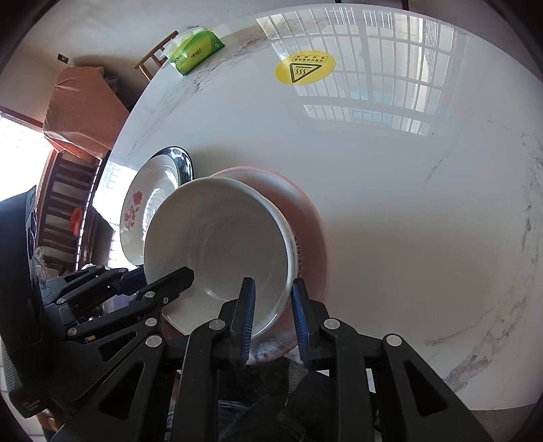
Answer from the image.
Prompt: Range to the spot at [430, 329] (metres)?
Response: 0.141 m

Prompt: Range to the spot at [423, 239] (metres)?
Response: 0.159 m

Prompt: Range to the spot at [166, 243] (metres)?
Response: 0.155 m

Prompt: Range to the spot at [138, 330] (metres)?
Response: 0.078 m

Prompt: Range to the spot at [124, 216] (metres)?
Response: 0.306 m

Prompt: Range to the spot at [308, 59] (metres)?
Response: 0.247 m

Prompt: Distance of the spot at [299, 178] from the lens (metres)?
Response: 0.221 m

